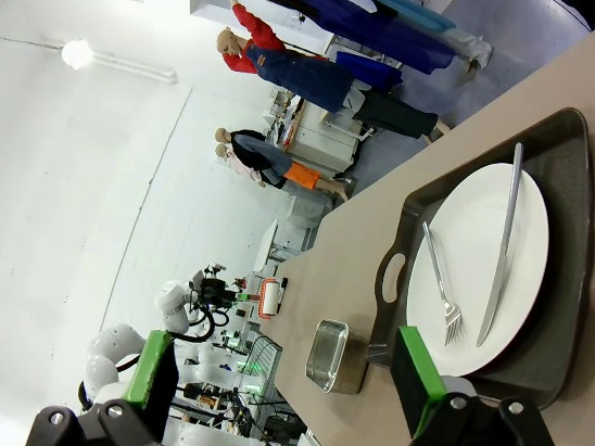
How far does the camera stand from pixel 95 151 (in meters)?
4.640

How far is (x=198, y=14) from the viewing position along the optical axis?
346.8 centimetres

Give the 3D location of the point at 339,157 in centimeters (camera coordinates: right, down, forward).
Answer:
(45.7, -71.2, 427.6)

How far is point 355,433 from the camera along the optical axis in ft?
1.914

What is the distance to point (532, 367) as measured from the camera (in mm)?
308

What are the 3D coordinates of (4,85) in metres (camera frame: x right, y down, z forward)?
(-3.932, -1.887, 4.075)

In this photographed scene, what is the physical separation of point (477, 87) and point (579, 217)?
6.517 feet

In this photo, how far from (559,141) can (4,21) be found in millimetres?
6065

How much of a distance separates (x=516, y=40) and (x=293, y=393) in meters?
1.941

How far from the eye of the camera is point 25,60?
13.861 ft

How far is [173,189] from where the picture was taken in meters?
4.916

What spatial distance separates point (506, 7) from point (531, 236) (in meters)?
2.202

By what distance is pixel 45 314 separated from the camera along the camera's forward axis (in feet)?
14.025

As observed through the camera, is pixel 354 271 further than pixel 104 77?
No

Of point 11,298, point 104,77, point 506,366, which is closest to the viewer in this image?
point 506,366

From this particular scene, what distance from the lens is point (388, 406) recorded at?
20.86 inches

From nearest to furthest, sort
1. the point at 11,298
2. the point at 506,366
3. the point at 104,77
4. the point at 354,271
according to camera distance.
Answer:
the point at 506,366 < the point at 354,271 < the point at 11,298 < the point at 104,77

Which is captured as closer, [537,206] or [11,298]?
[537,206]

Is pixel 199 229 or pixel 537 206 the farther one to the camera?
pixel 199 229

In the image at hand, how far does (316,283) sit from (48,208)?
15.110 feet

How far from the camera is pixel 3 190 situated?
13.498 ft

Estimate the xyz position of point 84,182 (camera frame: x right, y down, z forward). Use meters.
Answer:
(-2.739, -0.528, 4.577)

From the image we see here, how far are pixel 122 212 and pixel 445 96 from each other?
4.045m
